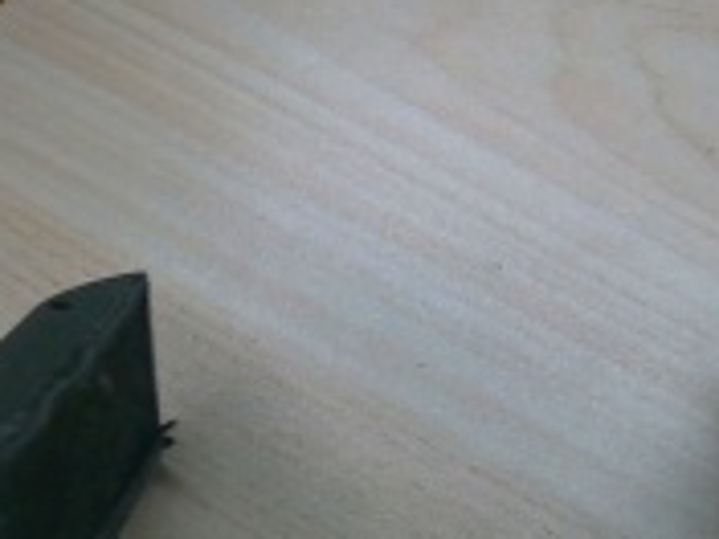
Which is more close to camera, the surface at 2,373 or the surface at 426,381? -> the surface at 2,373
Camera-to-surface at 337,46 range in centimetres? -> about 13.4 cm
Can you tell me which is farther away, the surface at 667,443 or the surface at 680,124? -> the surface at 680,124
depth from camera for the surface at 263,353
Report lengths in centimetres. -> about 11.0 cm
